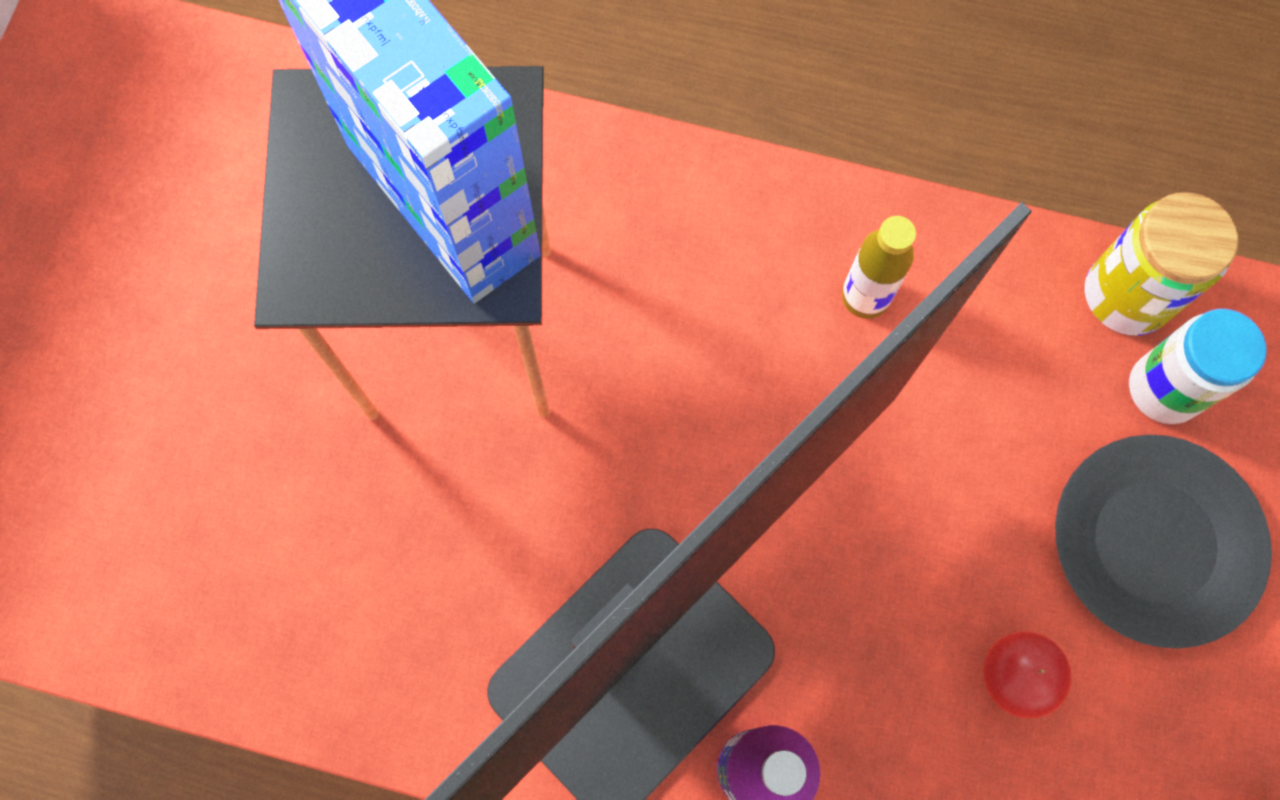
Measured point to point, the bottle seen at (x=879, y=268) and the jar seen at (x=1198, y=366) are 28 centimeters apart.
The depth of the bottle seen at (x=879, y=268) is 109 centimeters.
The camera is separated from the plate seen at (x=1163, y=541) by 114 centimeters.
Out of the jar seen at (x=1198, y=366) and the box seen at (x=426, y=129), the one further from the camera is the jar.
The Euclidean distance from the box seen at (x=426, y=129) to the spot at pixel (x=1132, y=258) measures 69 centimeters.
